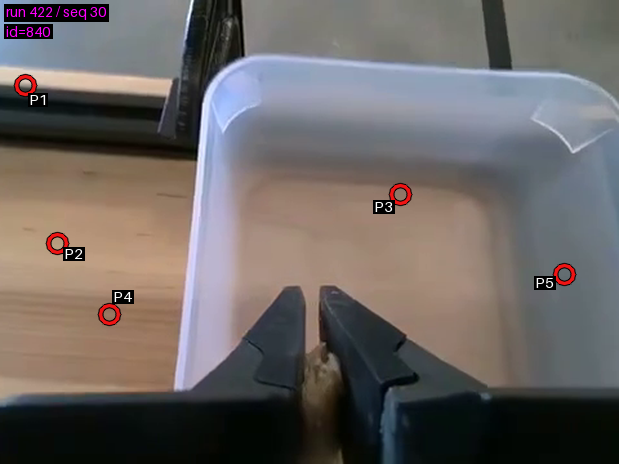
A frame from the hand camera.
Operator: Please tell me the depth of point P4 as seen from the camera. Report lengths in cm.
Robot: 15.9 centimeters.
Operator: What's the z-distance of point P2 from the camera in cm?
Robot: 16.6 centimeters.
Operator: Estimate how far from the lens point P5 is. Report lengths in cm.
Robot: 15.5 centimeters.
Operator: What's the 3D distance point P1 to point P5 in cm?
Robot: 22.7 centimeters.
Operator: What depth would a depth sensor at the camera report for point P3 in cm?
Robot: 18.7 centimeters.
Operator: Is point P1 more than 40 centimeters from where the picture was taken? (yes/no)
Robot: No.
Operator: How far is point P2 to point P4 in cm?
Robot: 3.9 centimeters.
